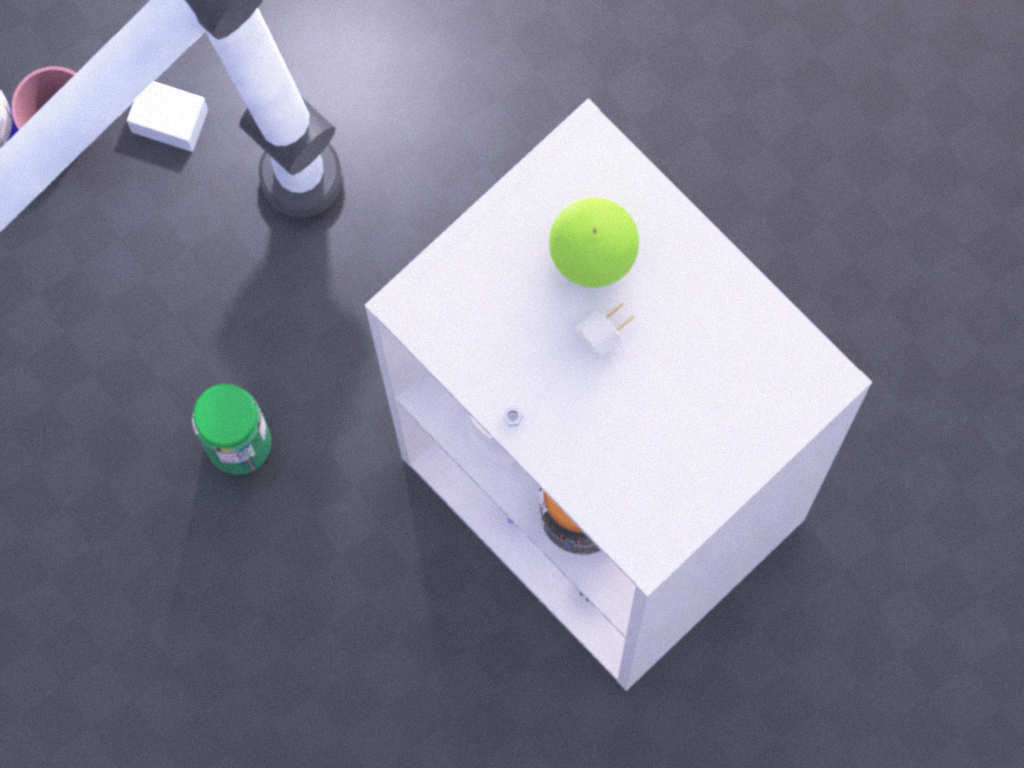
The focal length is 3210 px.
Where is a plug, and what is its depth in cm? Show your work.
Pixel: (600, 332)
Endpoints: (595, 312), (619, 342)
Apparent size = sqrt((619 - 595)**2 + (342 - 312)**2) = 38 px
Actual size ~ 2.9 cm
Distance = focal length * actual size / apparent size = 3210 * 2.9 / 38 = 245.0 cm
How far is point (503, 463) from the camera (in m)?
2.72
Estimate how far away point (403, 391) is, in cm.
272.9
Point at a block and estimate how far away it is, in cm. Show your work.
Pixel: (168, 116)
Endpoints: (159, 140), (176, 89)
Apparent size = sqrt((176 - 159)**2 + (140 - 89)**2) = 54 px
Actual size ~ 5.1 cm
Distance = focal length * actual size / apparent size = 3210 * 5.1 / 54 = 303.2 cm
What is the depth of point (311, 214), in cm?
309.1
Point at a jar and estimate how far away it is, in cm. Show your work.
Pixel: (231, 429)
Endpoints: (202, 443), (261, 414)
Apparent size = sqrt((261 - 202)**2 + (443 - 414)**2) = 66 px
Actual size ~ 6.0 cm
Distance = focal length * actual size / apparent size = 3210 * 6.0 / 66 = 291.8 cm
